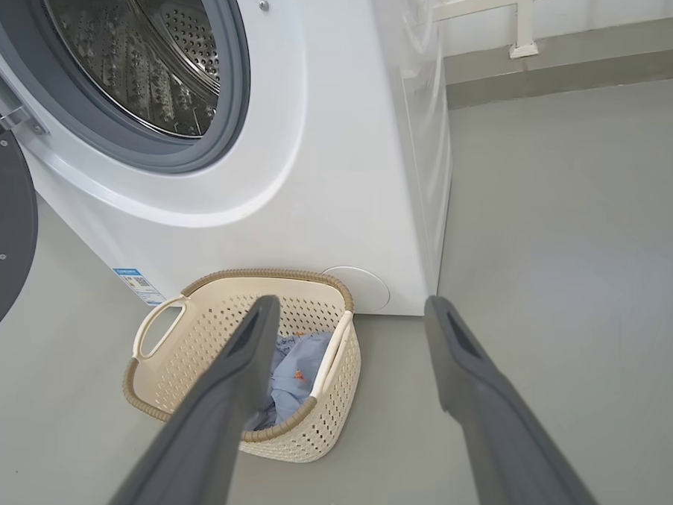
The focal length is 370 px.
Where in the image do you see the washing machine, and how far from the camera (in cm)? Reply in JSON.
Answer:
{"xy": [324, 166], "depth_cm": 39.0}

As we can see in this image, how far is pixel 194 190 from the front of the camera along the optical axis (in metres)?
0.497

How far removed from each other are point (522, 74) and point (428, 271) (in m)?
0.738

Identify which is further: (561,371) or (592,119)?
(592,119)

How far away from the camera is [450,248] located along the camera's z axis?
25.27 inches

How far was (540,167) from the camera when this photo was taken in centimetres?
73.0

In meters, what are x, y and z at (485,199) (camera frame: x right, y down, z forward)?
(0.289, -0.102, 0.710)

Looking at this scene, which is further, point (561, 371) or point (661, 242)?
point (661, 242)

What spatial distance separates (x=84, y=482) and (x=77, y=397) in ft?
0.579

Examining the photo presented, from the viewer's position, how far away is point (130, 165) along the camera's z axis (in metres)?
0.498

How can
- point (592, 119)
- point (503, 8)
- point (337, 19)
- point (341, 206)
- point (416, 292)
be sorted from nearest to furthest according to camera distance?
point (337, 19)
point (341, 206)
point (416, 292)
point (592, 119)
point (503, 8)

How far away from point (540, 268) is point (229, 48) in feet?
1.677

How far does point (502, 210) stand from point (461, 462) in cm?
44.1

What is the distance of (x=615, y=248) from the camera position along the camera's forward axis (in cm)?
53.9

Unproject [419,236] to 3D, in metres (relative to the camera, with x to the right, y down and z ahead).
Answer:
(0.099, -0.019, 0.435)

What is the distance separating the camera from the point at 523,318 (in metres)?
0.503

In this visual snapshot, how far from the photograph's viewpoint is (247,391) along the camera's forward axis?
7.6cm

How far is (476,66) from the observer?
1.008m
